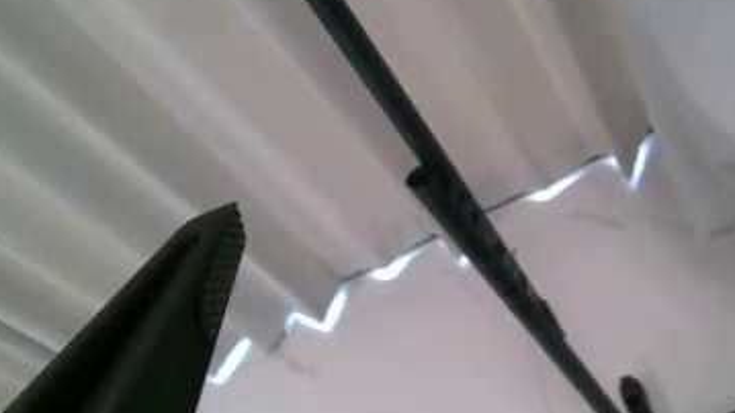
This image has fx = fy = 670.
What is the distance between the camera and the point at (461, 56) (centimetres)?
Around 126.2 centimetres
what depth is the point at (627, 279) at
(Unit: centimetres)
Around 124.8 centimetres
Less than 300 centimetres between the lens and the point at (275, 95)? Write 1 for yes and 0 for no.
1
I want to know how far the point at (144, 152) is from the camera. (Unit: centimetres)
Around 133.0 centimetres
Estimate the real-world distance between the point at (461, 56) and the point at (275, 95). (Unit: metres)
Around 0.358 metres
